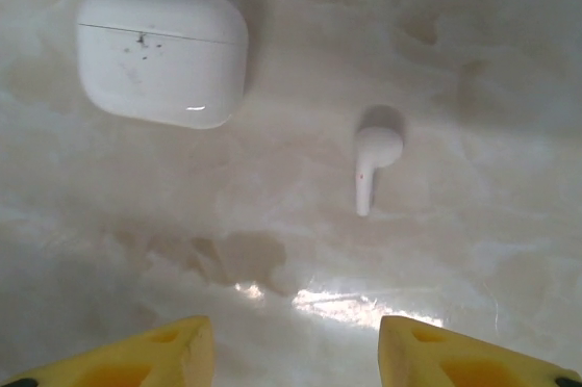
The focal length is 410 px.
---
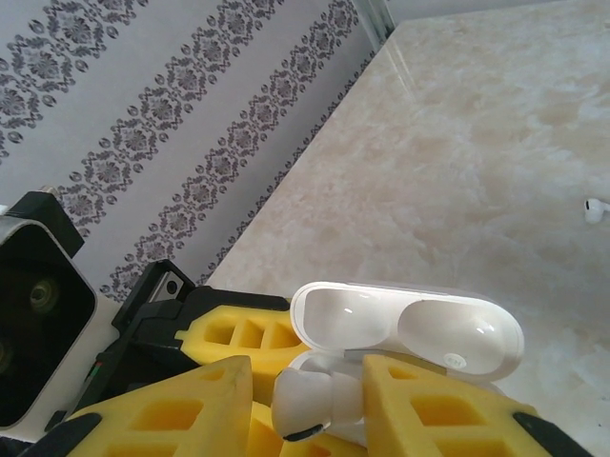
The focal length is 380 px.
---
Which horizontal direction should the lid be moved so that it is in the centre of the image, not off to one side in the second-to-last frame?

Right.

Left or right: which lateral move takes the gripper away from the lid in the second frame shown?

Left.

